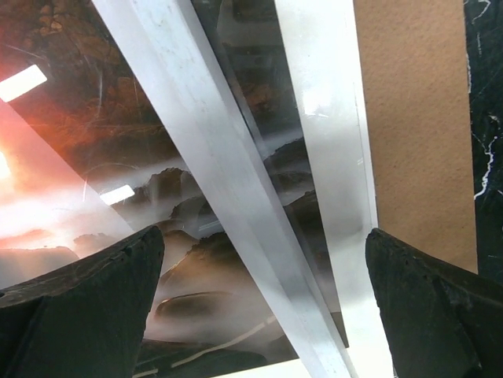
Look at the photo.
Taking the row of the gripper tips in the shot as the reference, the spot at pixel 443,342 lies below it.
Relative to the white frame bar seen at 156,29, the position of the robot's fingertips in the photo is lower.
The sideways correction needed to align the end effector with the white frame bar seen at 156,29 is 0.033 meters left.
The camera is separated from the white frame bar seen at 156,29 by 0.107 meters.
